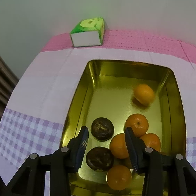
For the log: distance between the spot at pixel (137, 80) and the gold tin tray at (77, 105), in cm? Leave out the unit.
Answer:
13.9
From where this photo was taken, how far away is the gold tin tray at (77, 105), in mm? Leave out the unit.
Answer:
181
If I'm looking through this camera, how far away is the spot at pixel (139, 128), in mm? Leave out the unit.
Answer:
145
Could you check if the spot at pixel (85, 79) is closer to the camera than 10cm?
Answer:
No.
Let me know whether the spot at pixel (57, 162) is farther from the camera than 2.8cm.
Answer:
Yes.
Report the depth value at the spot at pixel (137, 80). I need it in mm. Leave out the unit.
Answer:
223
